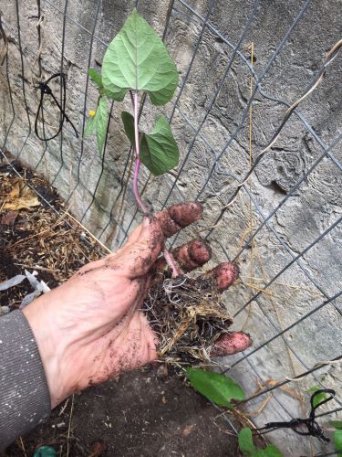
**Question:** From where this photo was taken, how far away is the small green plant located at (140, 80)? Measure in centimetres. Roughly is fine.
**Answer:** 37 centimetres

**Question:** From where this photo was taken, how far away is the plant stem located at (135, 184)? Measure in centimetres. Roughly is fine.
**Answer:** 40 centimetres

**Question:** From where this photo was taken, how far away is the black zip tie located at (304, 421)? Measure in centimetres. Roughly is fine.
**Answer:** 45 centimetres

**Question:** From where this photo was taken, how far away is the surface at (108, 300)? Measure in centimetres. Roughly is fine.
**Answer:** 37 centimetres

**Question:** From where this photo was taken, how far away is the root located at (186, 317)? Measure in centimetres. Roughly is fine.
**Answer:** 39 centimetres

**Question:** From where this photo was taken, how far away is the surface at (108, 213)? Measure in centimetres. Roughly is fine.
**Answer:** 56 centimetres

